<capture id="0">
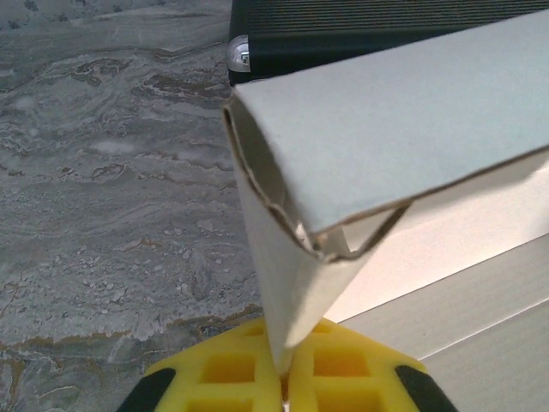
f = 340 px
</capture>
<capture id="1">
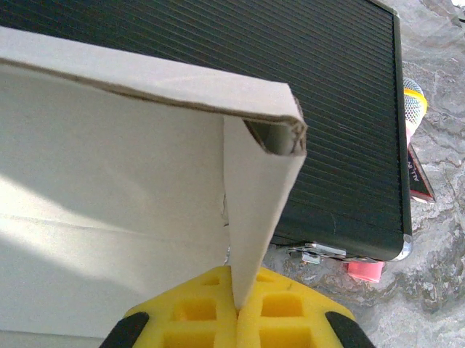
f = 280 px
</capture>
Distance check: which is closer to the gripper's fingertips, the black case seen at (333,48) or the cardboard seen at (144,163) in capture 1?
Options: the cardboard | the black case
the cardboard

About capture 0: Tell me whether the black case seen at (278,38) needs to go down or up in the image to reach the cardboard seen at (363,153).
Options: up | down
down

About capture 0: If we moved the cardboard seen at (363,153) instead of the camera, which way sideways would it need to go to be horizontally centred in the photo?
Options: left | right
left

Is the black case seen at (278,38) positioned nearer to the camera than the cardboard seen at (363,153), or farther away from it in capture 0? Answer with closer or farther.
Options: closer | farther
farther

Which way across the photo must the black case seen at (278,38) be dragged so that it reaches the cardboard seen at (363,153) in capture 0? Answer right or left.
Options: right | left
right

